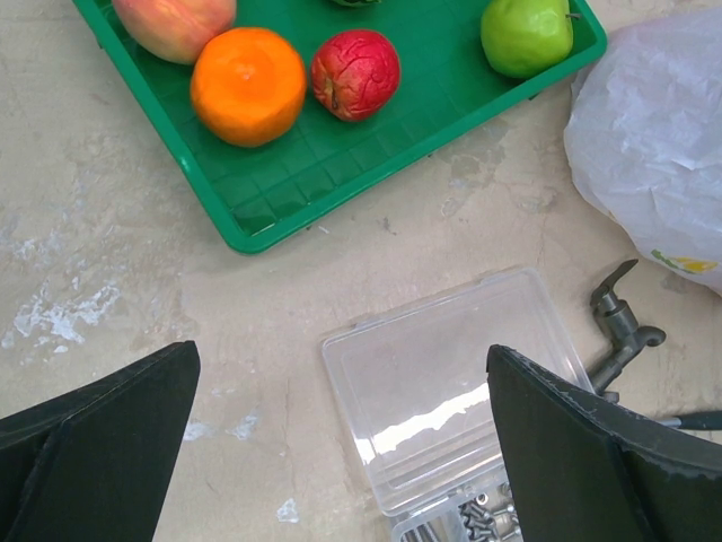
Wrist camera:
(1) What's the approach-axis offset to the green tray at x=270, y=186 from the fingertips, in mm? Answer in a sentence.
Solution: Along the gripper's pointing direction, the green tray at x=270, y=186 lies ahead of the fingertips by 225 millimetres.
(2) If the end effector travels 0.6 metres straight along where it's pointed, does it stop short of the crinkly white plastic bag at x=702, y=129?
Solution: No
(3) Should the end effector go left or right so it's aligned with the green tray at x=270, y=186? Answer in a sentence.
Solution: To grasp the green tray at x=270, y=186, the jaws have to slide left.
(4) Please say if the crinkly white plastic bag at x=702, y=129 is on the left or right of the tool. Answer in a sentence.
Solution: The crinkly white plastic bag at x=702, y=129 is positioned to the gripper's right.
